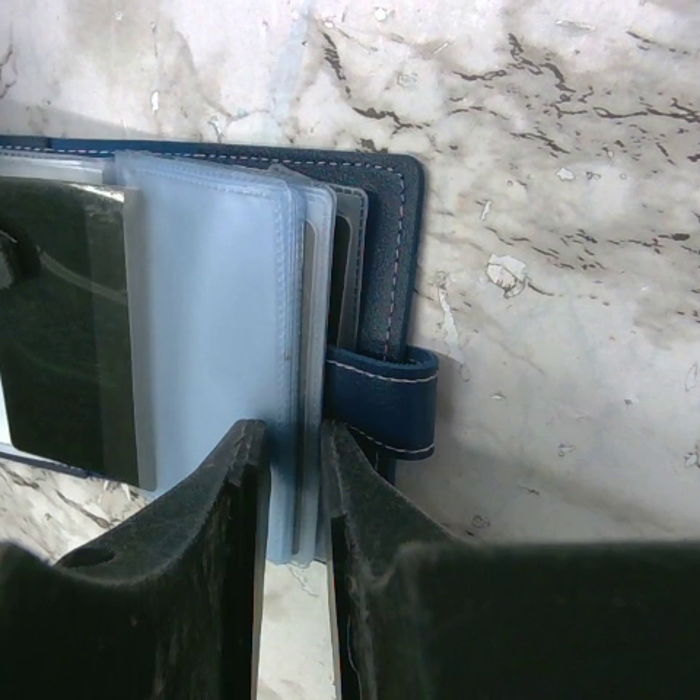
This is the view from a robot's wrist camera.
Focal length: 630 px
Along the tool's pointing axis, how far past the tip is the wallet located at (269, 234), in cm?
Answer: Something like 2.0 cm.
